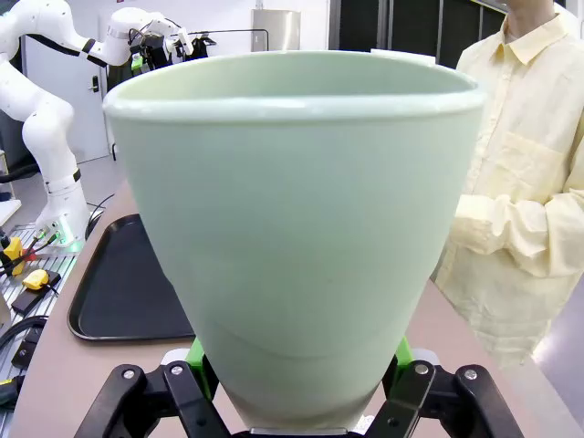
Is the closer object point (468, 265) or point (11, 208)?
point (468, 265)

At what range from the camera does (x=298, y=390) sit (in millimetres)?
90

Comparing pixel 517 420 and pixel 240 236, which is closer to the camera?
pixel 240 236

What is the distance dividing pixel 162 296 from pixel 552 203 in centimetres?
63.2

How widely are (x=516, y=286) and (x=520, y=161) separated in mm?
230

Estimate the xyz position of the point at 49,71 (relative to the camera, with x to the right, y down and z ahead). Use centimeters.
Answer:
(-310.5, -202.7, 305.1)

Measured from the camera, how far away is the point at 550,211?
1.398 feet

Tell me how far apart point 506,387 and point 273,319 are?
38.2cm

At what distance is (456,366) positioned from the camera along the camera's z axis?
13.39 inches

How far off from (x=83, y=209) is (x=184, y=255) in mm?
935

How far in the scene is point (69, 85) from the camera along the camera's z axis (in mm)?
3244

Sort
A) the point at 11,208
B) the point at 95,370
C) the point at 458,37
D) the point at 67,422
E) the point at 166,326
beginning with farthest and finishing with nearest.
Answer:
the point at 458,37 → the point at 11,208 → the point at 166,326 → the point at 95,370 → the point at 67,422

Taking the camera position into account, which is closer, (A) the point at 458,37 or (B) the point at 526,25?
(B) the point at 526,25

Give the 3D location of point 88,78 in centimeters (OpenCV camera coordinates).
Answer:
(-256.4, -191.6, 329.8)

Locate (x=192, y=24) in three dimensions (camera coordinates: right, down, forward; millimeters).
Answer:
(-1235, -2523, 3379)

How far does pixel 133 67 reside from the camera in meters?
0.593

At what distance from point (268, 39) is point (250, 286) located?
14.272ft

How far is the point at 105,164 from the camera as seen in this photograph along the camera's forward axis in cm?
363.8

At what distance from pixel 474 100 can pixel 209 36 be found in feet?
14.067

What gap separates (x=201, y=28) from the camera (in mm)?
3434

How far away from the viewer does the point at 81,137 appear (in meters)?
3.603

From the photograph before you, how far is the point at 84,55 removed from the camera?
0.723 meters

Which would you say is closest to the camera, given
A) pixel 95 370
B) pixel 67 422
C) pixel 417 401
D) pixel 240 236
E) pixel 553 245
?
pixel 240 236
